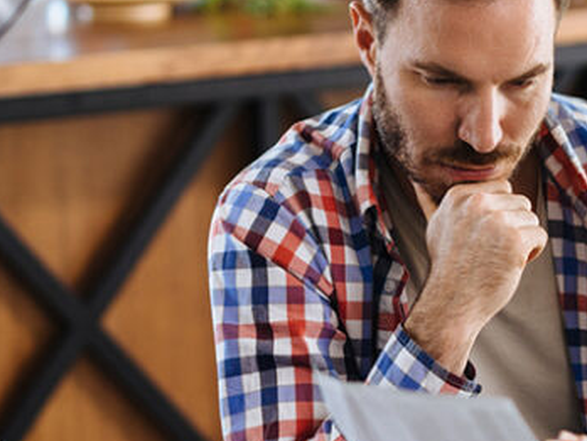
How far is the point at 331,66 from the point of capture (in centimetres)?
345

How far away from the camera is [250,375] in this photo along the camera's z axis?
1.73 m

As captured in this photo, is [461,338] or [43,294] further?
[43,294]

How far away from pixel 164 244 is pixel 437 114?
1.75 metres

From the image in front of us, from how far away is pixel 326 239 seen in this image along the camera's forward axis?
5.99ft

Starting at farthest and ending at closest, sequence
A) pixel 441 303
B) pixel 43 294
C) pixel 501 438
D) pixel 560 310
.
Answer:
1. pixel 43 294
2. pixel 560 310
3. pixel 441 303
4. pixel 501 438

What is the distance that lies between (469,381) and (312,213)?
0.84ft

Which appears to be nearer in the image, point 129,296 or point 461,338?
point 461,338

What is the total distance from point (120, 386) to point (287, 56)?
2.22 ft

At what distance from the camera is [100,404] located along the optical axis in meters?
3.52

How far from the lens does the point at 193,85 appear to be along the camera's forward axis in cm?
333

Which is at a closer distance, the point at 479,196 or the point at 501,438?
the point at 501,438

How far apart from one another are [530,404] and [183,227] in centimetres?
164

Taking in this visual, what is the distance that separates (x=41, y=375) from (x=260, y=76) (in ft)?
2.12

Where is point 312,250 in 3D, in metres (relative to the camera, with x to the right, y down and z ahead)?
(0.02, 0.03, 1.80)

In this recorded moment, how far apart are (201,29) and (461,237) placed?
209 centimetres

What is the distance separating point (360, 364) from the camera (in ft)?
6.07

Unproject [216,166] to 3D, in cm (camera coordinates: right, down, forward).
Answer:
(-14, -10, 349)

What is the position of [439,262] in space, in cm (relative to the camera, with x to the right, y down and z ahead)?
(13, 4, 165)

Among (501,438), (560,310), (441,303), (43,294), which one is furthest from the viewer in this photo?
(43,294)

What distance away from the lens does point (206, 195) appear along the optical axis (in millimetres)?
3511

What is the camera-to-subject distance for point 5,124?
3.22 m

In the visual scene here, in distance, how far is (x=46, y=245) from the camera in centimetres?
341
